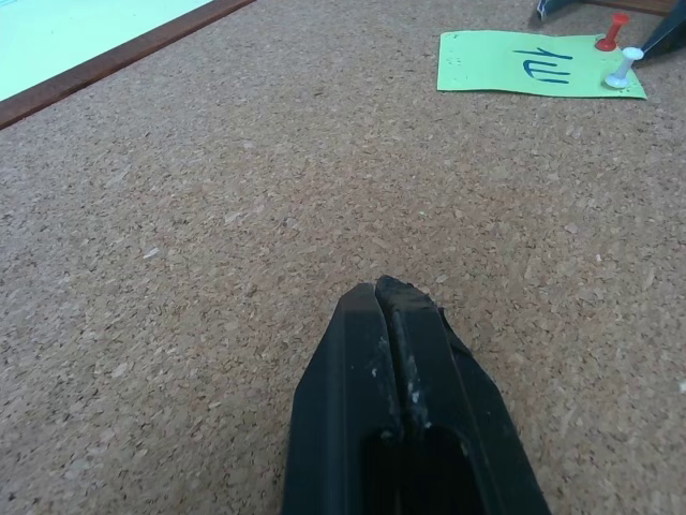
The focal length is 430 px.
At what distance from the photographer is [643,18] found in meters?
0.196

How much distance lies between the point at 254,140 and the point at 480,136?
81mm

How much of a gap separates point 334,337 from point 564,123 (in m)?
0.126

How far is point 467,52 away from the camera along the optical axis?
18.3 centimetres

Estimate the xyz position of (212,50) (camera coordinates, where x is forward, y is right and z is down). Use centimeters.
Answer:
(19.9, -6.2, -10.2)

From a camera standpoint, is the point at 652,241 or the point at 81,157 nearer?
the point at 652,241

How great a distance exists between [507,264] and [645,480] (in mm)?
55

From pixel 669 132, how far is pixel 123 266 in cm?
18.4

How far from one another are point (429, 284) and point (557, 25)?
0.167 m

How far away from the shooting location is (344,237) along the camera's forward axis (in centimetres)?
12.2

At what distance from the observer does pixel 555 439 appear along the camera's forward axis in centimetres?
8.6

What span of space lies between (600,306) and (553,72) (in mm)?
113

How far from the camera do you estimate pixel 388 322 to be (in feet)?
0.260

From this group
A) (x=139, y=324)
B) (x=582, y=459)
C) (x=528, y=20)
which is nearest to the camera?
(x=582, y=459)

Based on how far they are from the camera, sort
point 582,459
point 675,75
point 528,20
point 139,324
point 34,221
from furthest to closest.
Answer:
point 528,20
point 675,75
point 34,221
point 139,324
point 582,459

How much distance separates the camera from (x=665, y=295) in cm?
10.4

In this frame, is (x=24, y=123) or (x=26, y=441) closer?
(x=26, y=441)

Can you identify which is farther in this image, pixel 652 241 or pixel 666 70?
pixel 666 70

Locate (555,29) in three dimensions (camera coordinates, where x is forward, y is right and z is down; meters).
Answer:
(0.193, 0.100, -0.109)

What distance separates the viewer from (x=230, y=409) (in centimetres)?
9.4

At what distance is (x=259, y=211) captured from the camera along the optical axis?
130 mm

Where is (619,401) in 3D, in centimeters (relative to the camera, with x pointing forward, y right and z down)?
(9.0, 6.0, 3.0)

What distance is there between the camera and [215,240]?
12.4cm
